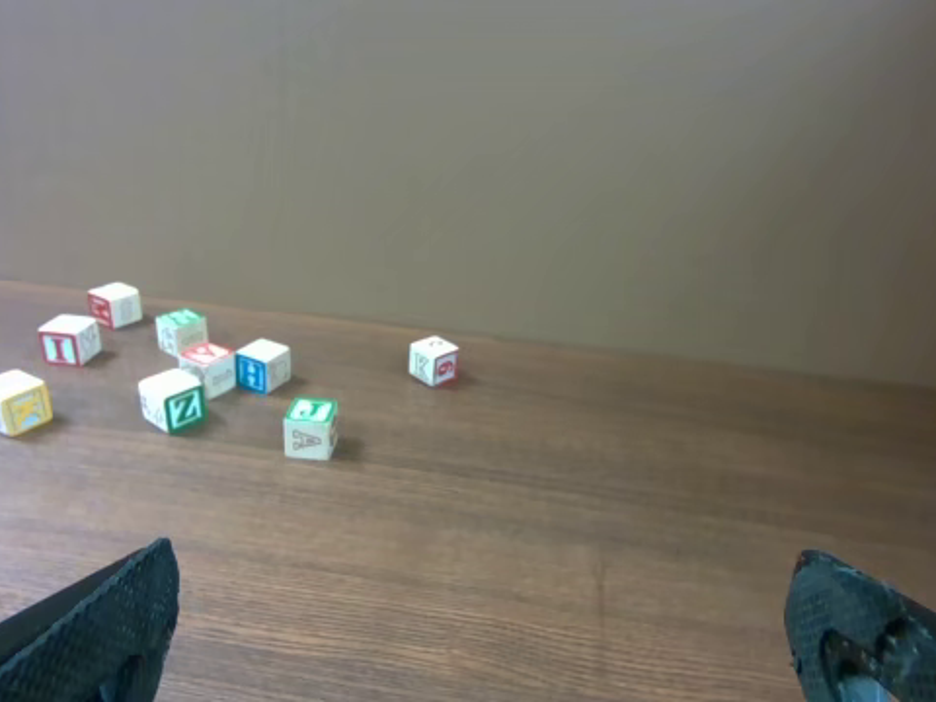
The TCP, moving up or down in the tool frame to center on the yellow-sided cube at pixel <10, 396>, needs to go 4.9 inches down.
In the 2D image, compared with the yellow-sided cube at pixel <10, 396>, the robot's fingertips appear lower.
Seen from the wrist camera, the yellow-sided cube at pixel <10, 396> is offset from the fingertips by 12.1 inches left.
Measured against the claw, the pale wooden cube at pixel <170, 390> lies left.
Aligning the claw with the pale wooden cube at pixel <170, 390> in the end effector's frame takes 8.5 inches left and 5.3 inches down.
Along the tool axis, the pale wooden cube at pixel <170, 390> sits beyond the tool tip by 12.0 inches.
